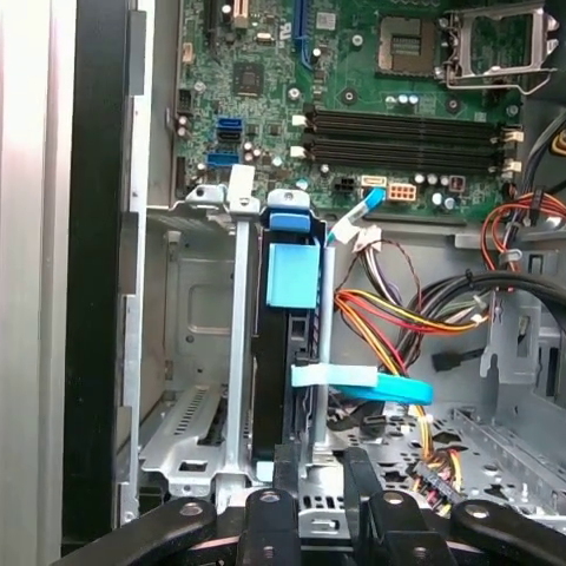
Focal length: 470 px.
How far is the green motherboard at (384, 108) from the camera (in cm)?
33.4
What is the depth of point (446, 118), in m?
0.334
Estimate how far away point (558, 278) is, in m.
0.284
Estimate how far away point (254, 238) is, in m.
0.199
